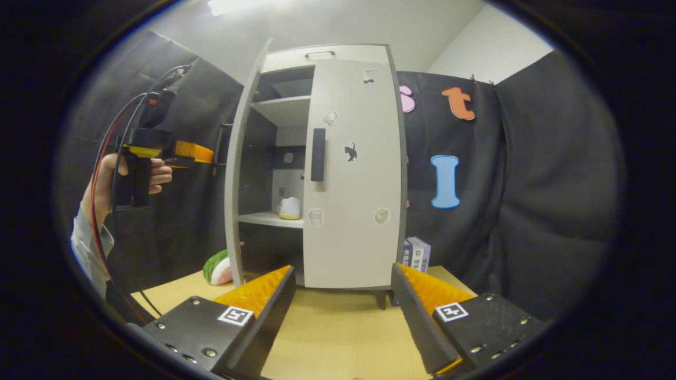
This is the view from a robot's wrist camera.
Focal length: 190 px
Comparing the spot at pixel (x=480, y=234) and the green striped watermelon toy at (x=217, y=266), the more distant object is the spot at pixel (x=480, y=234).
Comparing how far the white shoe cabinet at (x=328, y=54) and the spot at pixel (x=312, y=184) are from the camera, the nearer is the spot at pixel (x=312, y=184).
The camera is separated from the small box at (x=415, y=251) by 52.5 centimeters.
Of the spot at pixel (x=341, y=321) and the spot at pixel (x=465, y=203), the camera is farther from the spot at pixel (x=465, y=203).
